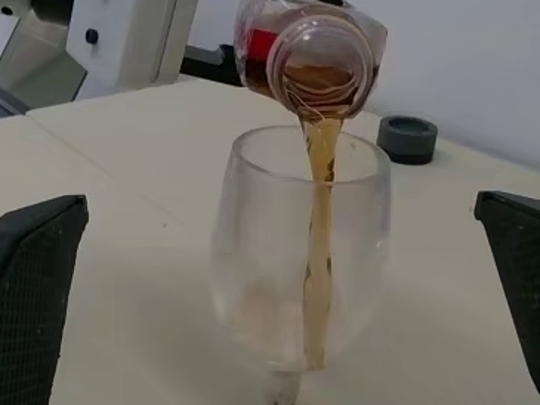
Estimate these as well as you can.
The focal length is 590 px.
<question>Would the small dark cap go between two walls 8 centimetres apart? (yes/no)</question>
<answer>Yes.</answer>
